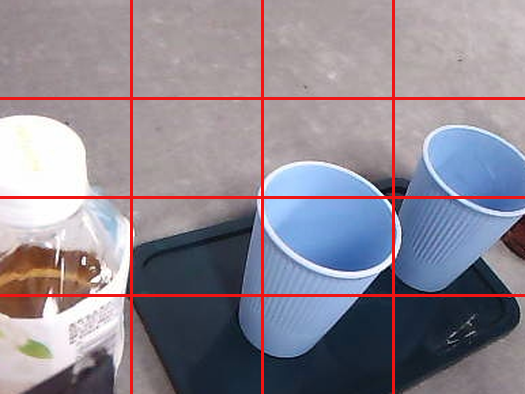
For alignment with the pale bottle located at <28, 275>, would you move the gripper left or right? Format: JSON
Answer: {"answer": "left"}
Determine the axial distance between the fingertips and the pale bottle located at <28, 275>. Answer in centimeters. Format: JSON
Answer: {"answer_cm": 6.4}
